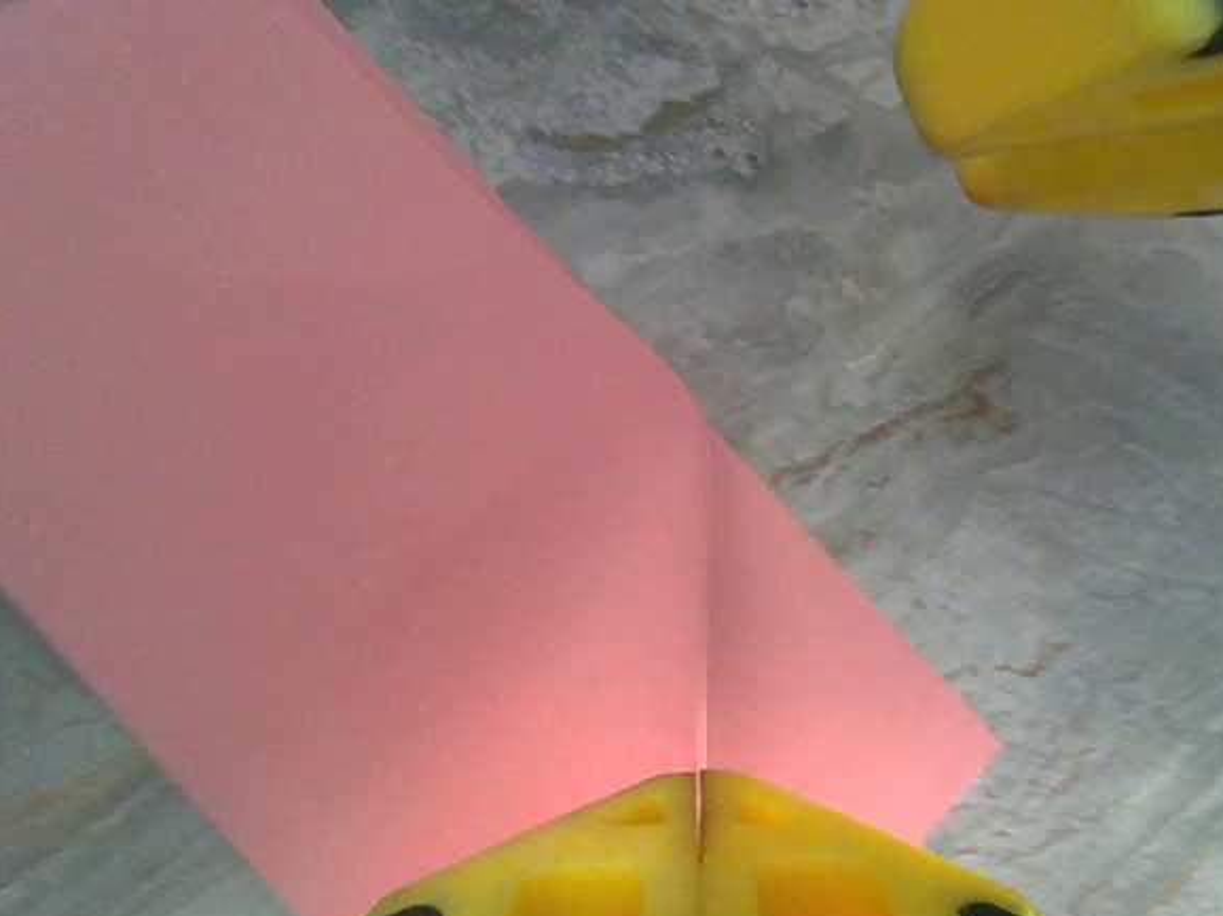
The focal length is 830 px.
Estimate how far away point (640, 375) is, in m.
0.147
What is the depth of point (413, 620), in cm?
13.1
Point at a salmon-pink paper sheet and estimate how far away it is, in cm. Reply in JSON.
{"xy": [398, 466], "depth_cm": 13.5}
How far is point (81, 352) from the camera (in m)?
0.129
